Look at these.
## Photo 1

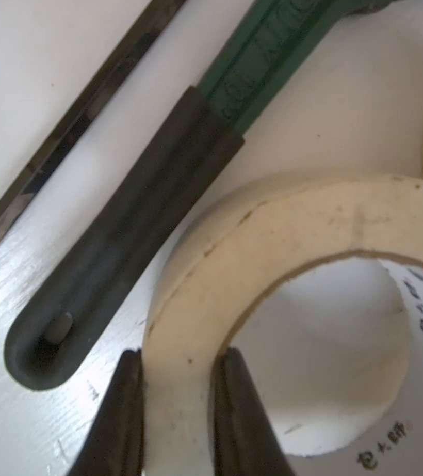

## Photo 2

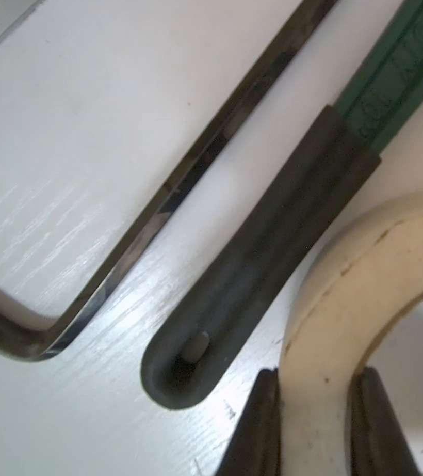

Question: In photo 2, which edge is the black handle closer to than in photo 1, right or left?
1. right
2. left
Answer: 1. right

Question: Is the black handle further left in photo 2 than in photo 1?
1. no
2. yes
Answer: 1. no

